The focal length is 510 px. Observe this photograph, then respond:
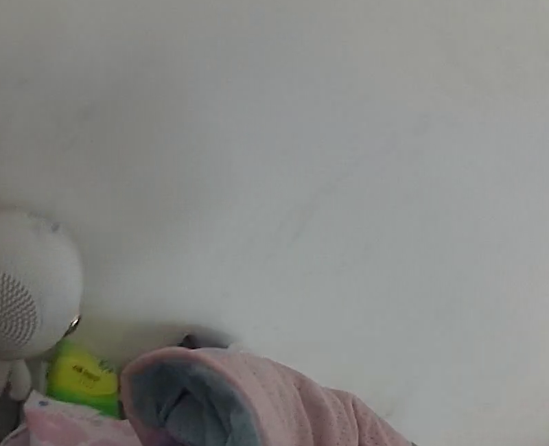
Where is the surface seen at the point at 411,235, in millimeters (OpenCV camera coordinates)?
(102, 7, 372)

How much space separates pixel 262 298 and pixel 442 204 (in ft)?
0.497

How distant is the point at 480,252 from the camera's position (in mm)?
402

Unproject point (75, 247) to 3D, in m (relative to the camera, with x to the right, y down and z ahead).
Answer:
(-0.109, 0.010, 0.267)

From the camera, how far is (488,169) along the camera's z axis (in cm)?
36.7

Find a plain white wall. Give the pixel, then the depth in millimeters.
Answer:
[322, 99], 307 millimeters

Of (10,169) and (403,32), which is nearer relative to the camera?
(10,169)

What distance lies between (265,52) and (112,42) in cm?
8.4

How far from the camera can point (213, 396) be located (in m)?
0.126

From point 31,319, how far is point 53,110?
0.114 meters

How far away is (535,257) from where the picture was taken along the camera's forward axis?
0.428 m

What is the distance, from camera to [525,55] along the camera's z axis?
334 millimetres

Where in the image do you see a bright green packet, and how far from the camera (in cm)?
(82, 376), 27.5 cm

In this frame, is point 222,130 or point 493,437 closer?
point 222,130

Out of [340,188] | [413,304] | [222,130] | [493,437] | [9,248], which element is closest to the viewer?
[9,248]

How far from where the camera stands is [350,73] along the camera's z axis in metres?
0.304

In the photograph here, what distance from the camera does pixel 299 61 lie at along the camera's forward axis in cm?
29.2

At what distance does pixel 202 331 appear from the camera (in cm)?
34.7

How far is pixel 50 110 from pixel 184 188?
93 mm
